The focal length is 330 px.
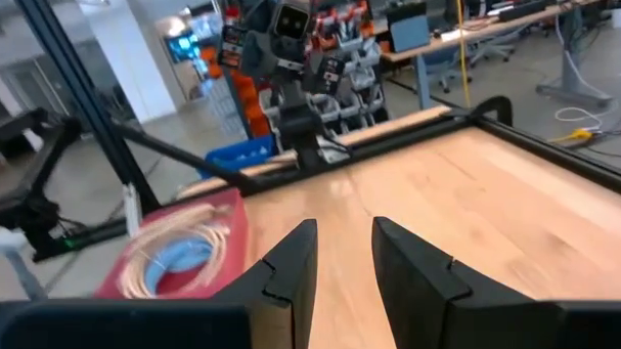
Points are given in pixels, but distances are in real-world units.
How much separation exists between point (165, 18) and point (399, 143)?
17.875 feet

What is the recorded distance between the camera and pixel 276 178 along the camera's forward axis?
0.718 metres

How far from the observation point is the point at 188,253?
496 mm

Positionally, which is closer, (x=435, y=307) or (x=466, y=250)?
(x=435, y=307)

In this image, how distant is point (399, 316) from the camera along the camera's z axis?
0.081m

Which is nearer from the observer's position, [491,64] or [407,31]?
[407,31]

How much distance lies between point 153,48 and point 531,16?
4978mm

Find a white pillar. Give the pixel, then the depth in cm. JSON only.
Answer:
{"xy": [146, 49], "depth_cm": 506.4}

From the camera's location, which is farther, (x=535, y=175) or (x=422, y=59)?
(x=422, y=59)

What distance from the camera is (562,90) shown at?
2.753 m

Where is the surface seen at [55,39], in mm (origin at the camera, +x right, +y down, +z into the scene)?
(-435, -231, 555)

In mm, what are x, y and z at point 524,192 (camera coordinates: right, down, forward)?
(310, 27, 471)

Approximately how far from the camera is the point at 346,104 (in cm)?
242.3

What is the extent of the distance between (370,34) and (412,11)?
0.300m

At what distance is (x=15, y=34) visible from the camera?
4200 millimetres

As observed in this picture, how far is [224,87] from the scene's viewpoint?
110.21 inches

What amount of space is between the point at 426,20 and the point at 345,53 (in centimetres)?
57.2

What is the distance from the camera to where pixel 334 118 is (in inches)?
93.47
